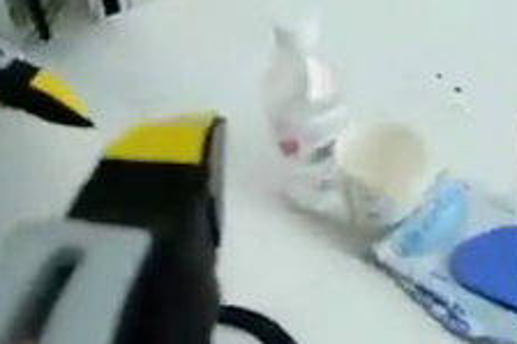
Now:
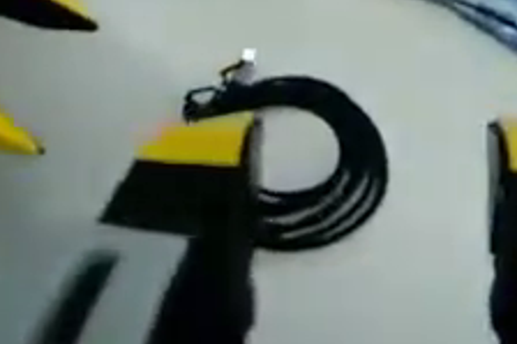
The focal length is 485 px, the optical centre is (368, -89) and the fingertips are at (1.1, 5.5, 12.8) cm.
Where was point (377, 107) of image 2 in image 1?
out of view
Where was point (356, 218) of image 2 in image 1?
out of view
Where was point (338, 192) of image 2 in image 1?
out of view
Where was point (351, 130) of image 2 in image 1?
out of view
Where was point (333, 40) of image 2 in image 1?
[287, 284]
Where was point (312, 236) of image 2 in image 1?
out of view
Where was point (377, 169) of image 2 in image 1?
out of view
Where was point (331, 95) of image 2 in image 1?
[275, 332]
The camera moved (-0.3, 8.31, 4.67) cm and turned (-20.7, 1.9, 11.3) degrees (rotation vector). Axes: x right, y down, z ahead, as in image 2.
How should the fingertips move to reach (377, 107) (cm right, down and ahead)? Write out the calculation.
Same point in image 1: out of view, so can't triangulate
Depth by eye ≈ 26.1 cm
Right of the camera ≈ 0.5 cm
Down from the camera ≈ 11.2 cm
From the fingertips = (right, down, depth) - fingertips = (0.5, 11.2, 26.1) - (1.1, 5.5, 12.8) = (-0.6, 5.7, 13.3) cm
If I closed now, would that point be between the fingertips? no
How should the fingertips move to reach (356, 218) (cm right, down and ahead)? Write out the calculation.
Same point in image 1: out of view, so can't triangulate
Depth by eye ≈ 20.3 cm
Right of the camera ≈ -0.6 cm
Down from the camera ≈ 15.0 cm
From the fingertips = (right, down, depth) - fingertips = (-0.6, 15.0, 20.3) - (1.1, 5.5, 12.8) = (-1.7, 9.5, 7.5) cm
If I closed now, would that point be between the fingertips? no
